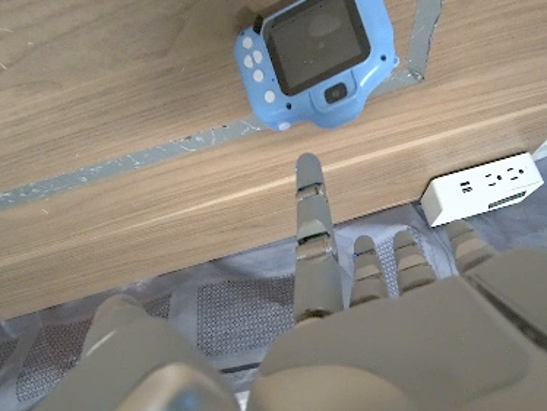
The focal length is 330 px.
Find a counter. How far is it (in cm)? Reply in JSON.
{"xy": [34, 103], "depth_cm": 19.1}
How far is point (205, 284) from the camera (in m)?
0.494
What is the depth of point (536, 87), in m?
0.311
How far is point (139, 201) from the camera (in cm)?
31.2
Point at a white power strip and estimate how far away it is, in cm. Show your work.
Location: (486, 192)
Opposite edges: (474, 165), (487, 212)
Size in pixels = sqrt((487 - 474)**2 + (212 - 165)**2) = 49 px
True size ~ 6.7 cm
Distance = focal length * true size / size in pixels = 330 * 6.7 / 49 = 45.1 cm
